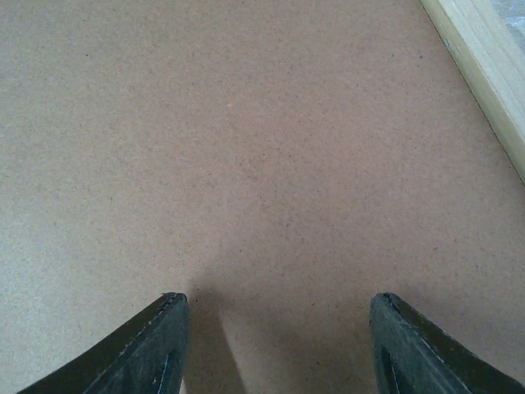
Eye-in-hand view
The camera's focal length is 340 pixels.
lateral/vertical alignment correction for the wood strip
72 mm right / 52 mm up
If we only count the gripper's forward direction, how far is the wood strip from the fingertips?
35 mm
